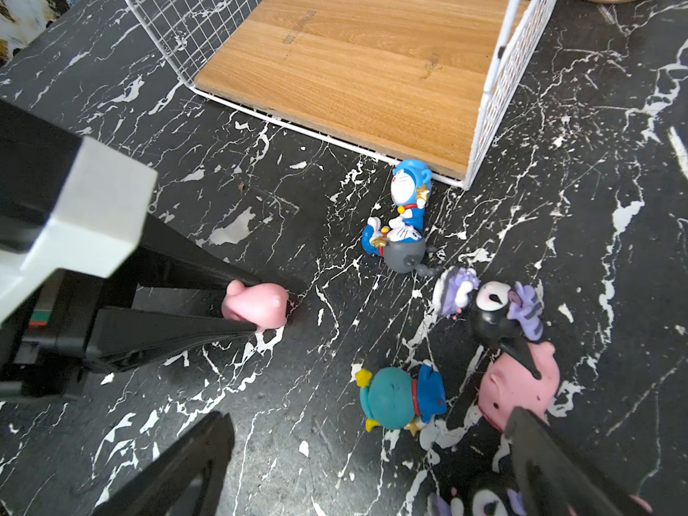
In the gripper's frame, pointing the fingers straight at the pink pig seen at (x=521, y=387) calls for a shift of 7.6cm to the right and 3.3cm down.
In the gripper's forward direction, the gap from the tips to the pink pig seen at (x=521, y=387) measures 4.3cm.
